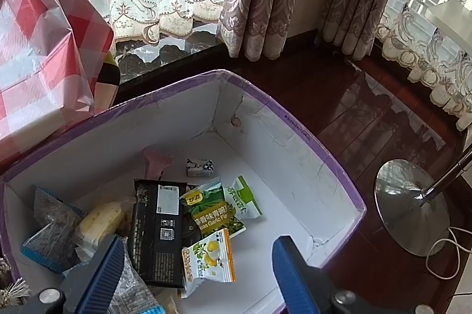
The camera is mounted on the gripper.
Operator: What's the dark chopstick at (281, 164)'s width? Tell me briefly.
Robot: This image doesn't seem to have a dark chopstick in it.
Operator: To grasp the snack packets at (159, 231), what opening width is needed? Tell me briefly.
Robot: The snack packets at (159, 231): about 5.9 cm.
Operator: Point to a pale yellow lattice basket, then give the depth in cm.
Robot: I don't see a pale yellow lattice basket.
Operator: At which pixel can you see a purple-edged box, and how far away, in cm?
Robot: (312, 151), 30.4 cm
